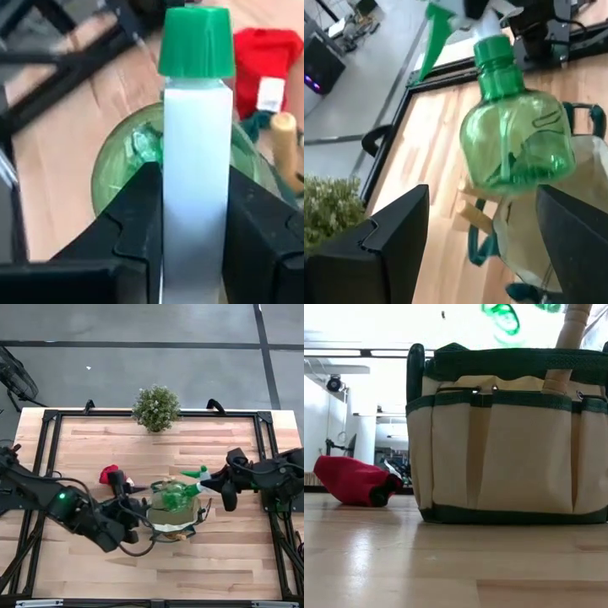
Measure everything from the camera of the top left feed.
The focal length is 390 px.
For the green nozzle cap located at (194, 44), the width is 0.015 metres.
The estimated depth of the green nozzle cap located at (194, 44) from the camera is 0.078 metres.
